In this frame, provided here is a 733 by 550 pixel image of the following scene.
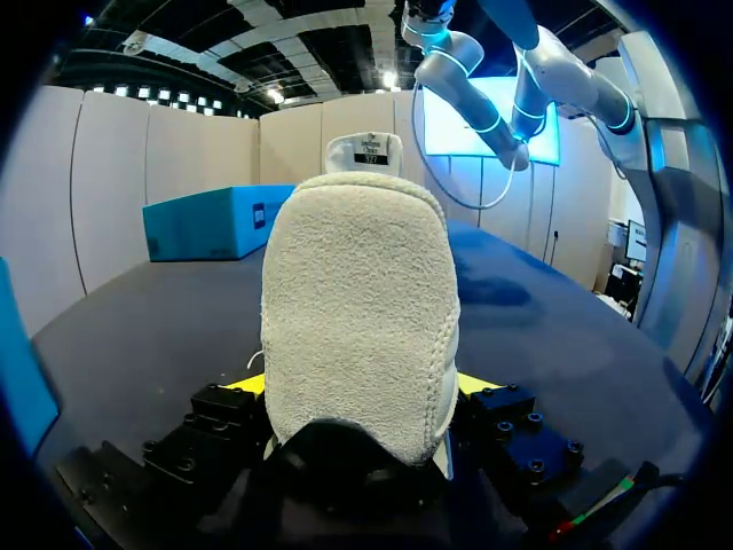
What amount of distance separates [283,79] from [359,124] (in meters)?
3.570

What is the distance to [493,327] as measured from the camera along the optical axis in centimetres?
21.6

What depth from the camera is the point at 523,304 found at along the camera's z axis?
25.8 cm

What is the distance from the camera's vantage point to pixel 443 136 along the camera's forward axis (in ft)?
5.150

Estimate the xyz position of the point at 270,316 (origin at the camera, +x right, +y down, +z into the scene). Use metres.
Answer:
(-0.025, 0.010, 0.062)

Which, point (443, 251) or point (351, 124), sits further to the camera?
point (351, 124)

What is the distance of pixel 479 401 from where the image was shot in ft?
0.221

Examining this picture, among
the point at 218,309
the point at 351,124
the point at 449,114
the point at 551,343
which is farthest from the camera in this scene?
the point at 351,124

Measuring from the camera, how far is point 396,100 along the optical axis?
72.11 inches

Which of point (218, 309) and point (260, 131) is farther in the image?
point (260, 131)

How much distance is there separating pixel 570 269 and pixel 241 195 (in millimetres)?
2827

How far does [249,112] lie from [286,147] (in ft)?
11.179

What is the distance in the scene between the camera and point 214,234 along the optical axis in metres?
0.401

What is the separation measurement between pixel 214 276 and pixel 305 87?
5729 mm

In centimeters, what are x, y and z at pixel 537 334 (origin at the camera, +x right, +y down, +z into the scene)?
(17.6, 5.4, 19.6)

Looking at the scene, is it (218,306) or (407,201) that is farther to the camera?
(218,306)

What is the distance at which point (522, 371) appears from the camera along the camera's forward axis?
0.151 meters

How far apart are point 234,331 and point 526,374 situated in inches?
10.17

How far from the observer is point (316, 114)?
2121 mm

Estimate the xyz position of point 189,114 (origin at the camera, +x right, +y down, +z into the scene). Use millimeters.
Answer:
(-1719, -1638, 1475)

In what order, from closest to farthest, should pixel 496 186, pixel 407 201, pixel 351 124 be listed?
pixel 407 201 < pixel 496 186 < pixel 351 124

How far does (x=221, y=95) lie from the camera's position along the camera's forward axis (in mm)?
3269

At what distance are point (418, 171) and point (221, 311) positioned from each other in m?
2.172
